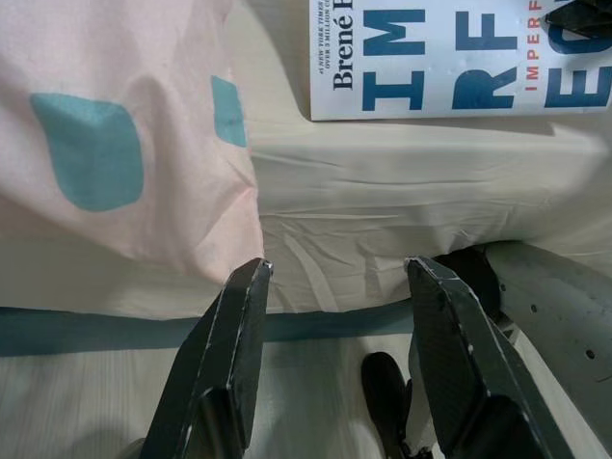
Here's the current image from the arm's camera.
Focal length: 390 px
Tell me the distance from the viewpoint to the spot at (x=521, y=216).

32.2 centimeters

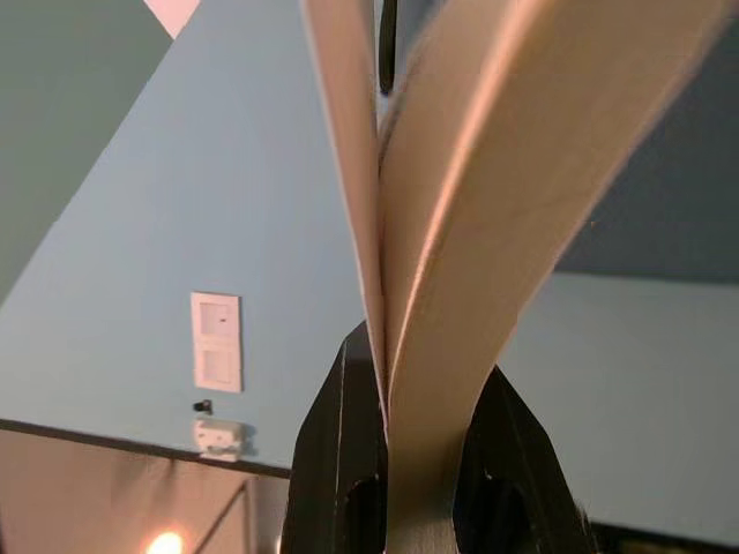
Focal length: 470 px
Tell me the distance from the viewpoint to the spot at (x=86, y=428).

93.1 centimeters

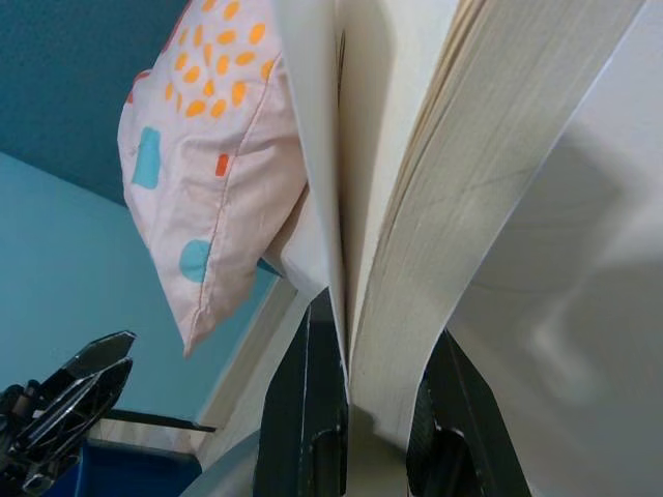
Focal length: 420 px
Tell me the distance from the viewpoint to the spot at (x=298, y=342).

7.9 centimeters

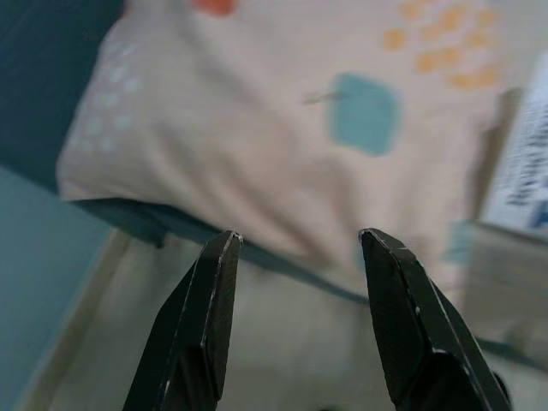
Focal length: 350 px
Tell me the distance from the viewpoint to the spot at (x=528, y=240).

29.0 centimeters

